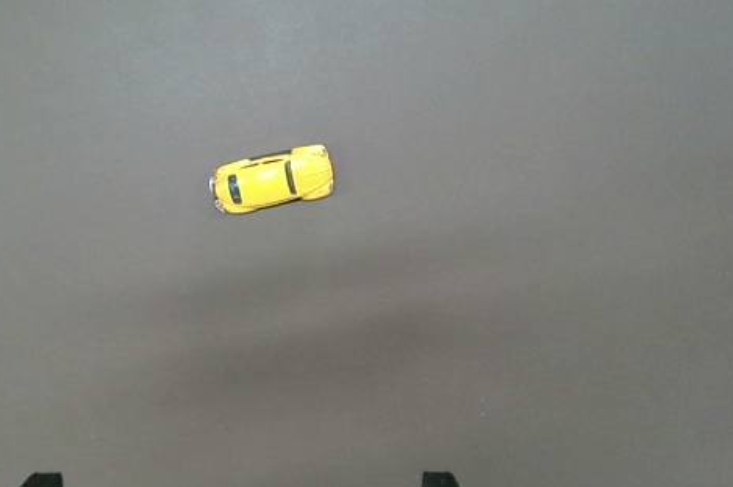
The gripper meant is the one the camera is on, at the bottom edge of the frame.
Say how far the tool tip is from the yellow beetle car. Approx. 38.6 cm
